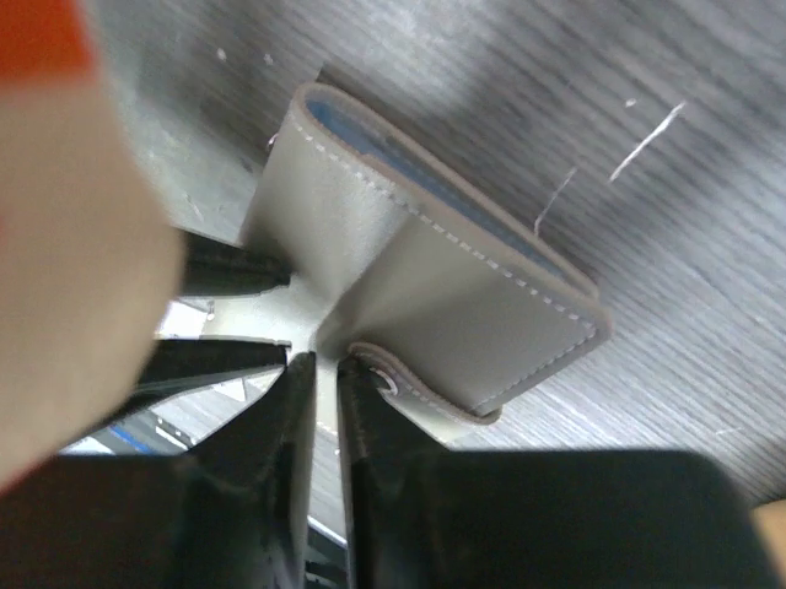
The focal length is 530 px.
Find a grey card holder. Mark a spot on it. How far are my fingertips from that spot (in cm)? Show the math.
Where the fingertips would meet: pixel (324, 365), depth ≈ 14.9 cm
Grey card holder: pixel (434, 291), depth ≈ 11.2 cm
Ahead = object depth - fingertip depth = 11.2 - 14.9 = -3.7 cm
Right of the fingertips ≈ 2.4 cm
Down from the fingertips ≈ -2.0 cm
Straight-line distance = √(ahead² + right² + down²) = √((-3.7)² + 2.4² + (-2.0)²) = 4.8 cm
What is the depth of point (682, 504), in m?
0.032
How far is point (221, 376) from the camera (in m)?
0.119
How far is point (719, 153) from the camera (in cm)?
8.7
